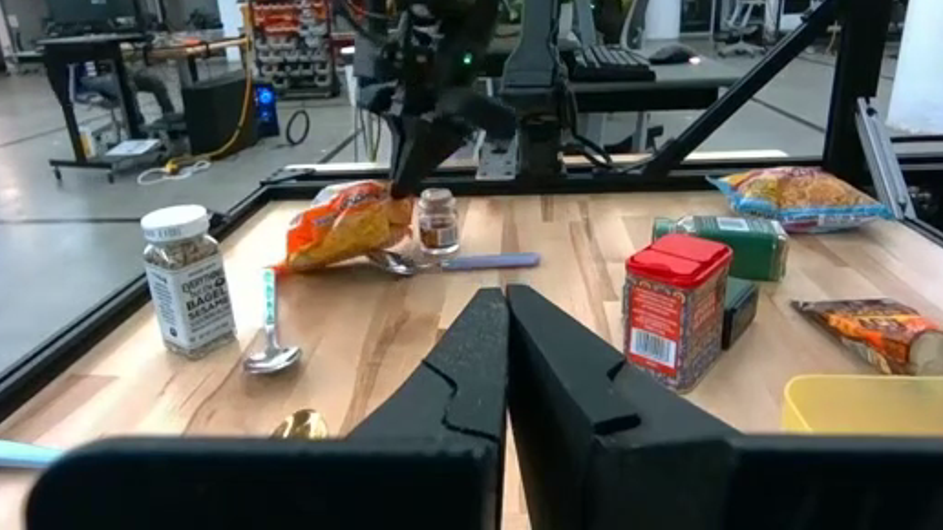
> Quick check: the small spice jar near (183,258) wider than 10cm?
no
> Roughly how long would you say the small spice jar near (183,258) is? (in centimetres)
11.5cm
